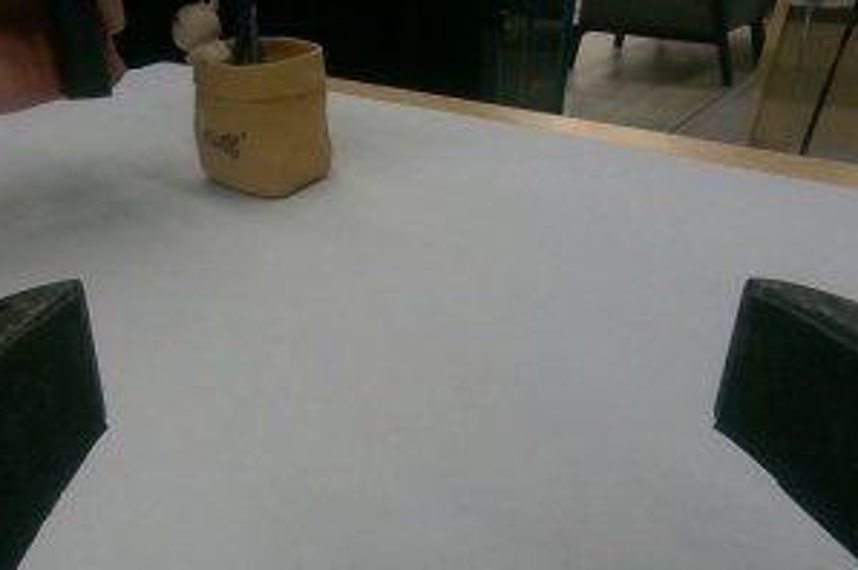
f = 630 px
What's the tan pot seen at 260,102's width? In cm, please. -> ~7.7 cm
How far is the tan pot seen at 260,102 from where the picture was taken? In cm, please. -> ~34.1 cm
